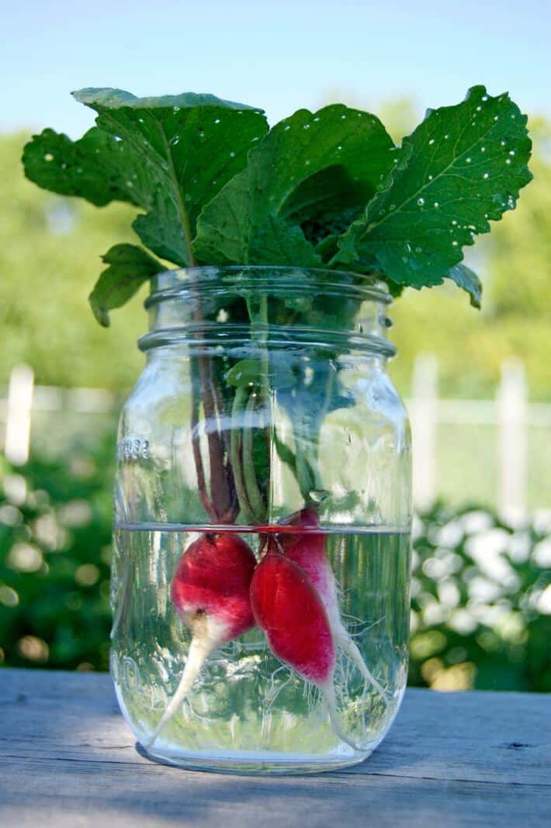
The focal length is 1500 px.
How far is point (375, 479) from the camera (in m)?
0.522
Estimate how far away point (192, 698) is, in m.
0.489
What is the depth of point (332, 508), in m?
0.500
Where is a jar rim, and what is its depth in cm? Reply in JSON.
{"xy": [266, 282], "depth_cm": 49.8}
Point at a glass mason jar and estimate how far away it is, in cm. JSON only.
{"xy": [265, 523], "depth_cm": 48.8}
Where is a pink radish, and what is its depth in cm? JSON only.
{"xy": [210, 604], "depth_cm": 48.6}
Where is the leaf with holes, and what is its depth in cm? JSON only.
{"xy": [445, 191], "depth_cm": 50.9}
